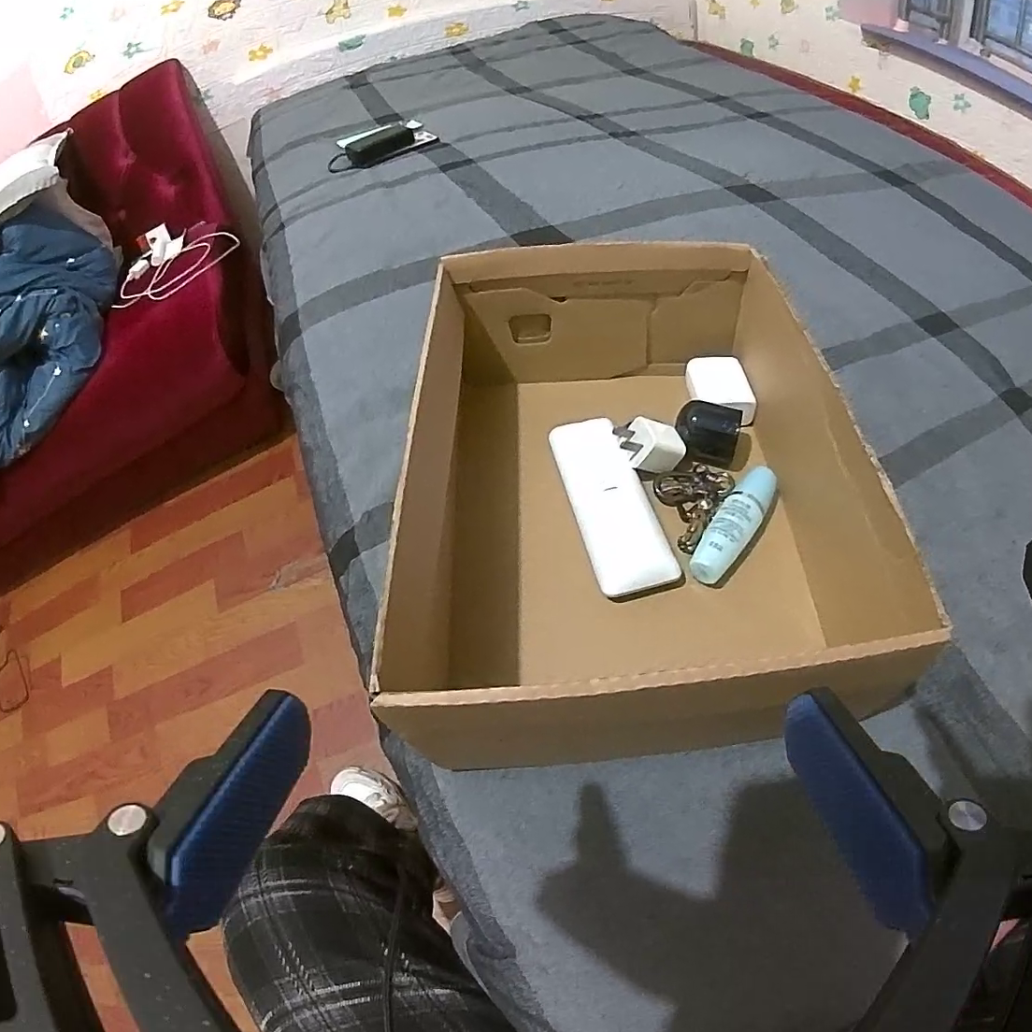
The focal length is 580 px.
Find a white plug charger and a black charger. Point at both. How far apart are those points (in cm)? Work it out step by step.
White plug charger: pixel (652, 444), depth ≈ 34.6 cm
Black charger: pixel (710, 431), depth ≈ 35.2 cm
Difference in the image plane ≈ 4.1 cm
Depth difference = 35.2 - 34.6 = 0.6 cm
Distance = √(difference in the image plane² + depth difference²) = √(4.1² + 0.6²) = 4.1 cm
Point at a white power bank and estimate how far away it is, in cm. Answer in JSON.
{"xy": [615, 508], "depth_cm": 33.7}
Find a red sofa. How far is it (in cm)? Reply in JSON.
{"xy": [177, 191], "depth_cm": 110.4}
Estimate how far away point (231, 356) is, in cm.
99.7
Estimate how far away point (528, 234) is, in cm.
58.5
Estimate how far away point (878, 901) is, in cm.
6.3
